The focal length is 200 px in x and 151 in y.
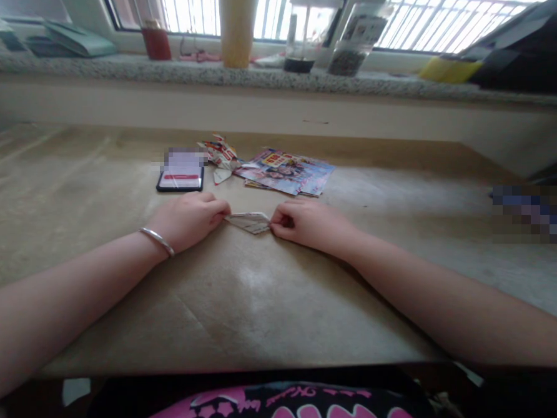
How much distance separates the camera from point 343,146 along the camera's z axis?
0.548 metres

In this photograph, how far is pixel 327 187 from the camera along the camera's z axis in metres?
0.408

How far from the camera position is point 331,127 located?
0.561 m

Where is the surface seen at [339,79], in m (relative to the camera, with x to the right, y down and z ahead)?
(0.118, -0.349, 0.441)

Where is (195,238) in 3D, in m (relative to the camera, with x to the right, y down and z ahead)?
(-0.100, 0.048, 0.226)

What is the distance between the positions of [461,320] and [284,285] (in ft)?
0.543

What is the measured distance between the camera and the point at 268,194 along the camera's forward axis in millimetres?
360

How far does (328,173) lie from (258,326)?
1.224 feet

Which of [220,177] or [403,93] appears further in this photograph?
[403,93]

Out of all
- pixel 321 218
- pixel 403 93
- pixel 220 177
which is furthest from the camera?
pixel 403 93

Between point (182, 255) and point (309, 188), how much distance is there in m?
0.267

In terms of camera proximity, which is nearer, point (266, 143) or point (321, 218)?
point (321, 218)

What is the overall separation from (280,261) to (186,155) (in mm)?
327

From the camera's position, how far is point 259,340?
194 mm

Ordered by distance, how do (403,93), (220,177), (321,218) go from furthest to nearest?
1. (403,93)
2. (220,177)
3. (321,218)

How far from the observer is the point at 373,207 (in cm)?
38.7

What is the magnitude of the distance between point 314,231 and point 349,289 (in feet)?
0.343

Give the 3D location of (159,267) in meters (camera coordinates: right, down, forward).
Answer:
(-0.147, 0.097, 0.225)

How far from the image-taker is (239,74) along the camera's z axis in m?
0.393

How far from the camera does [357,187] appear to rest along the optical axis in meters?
0.425

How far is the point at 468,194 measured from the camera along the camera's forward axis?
0.478 m

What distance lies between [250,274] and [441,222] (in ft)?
1.120
